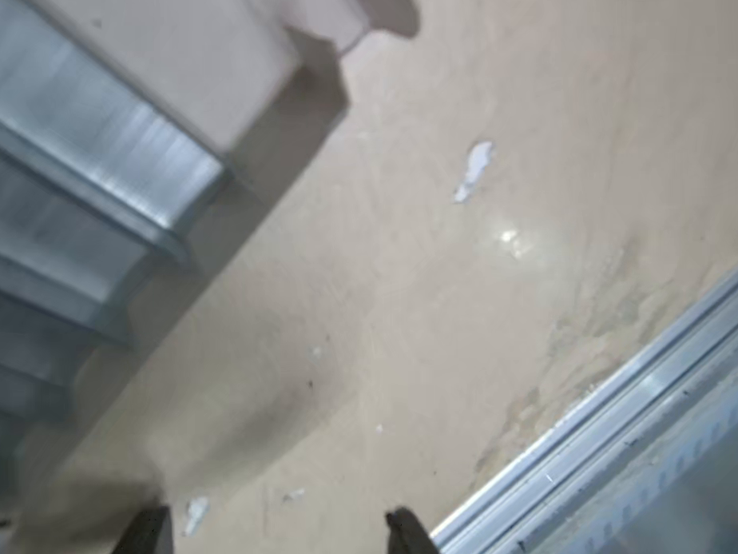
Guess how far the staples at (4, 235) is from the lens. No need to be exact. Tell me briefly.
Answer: 2 in from the camera.
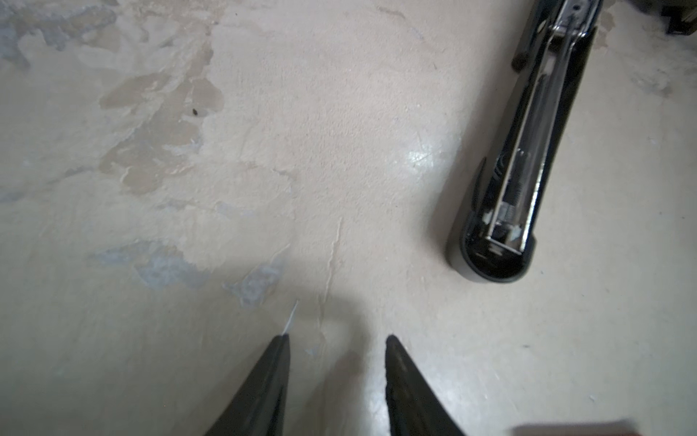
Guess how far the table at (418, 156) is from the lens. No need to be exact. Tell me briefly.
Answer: 5 in from the camera.
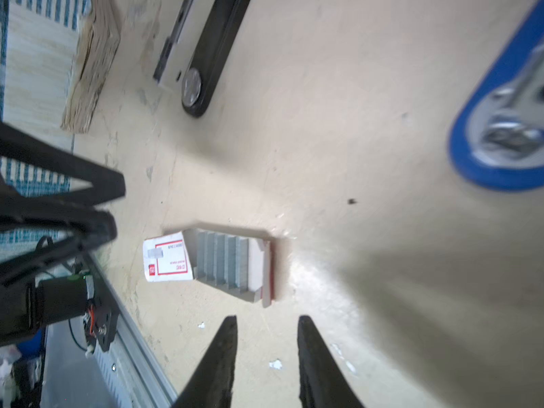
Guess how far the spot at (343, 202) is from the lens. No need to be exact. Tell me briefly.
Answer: 5 in from the camera.
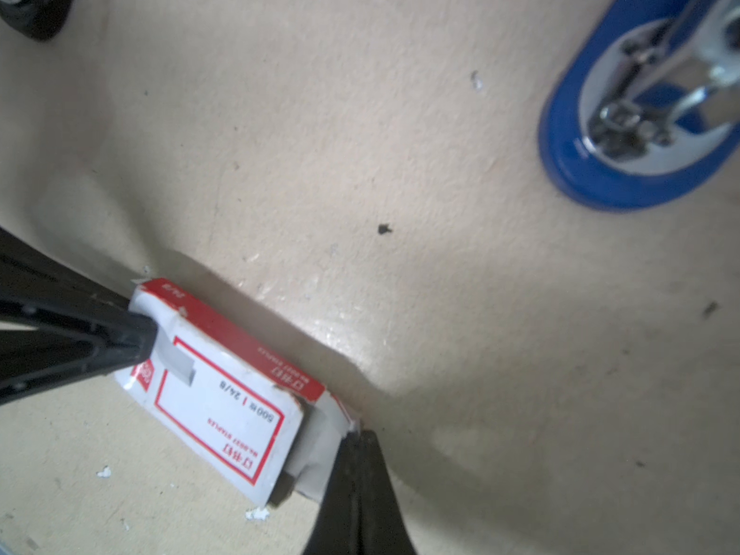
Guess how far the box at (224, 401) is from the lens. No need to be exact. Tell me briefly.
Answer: 4 in from the camera.
